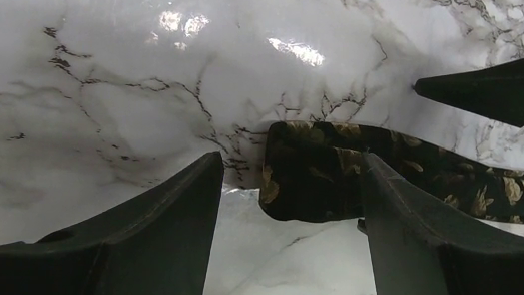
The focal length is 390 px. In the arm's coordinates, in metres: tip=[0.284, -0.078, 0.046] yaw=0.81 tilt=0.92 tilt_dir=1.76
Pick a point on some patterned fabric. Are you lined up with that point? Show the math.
Patterned fabric: pixel (313, 158)
Spot straight below the gripper: (260, 150)
Error right in the picture ≈ 0.019 m
Error up in the picture ≈ -0.004 m
Picture right, in the arm's axes = (cos(yaw), sin(yaw)) = (cos(0.81), sin(0.81)) = (0.689, 0.724)
Picture up, in the arm's axes = (-sin(yaw), cos(yaw)) = (-0.724, 0.689)
Move = error right × picture right + error up × picture up = 0.019 × (0.689, 0.724) + (-0.004) × (-0.724, 0.689) = (0.016, 0.011) m
New position = tip + move = (0.284, -0.078) + (0.016, 0.011) = (0.300, -0.067) m
Distance to move = √(0.016² + 0.011²) = 0.019 m
Lined up (within 0.02 m)? 0.019 < 0.02, so yes
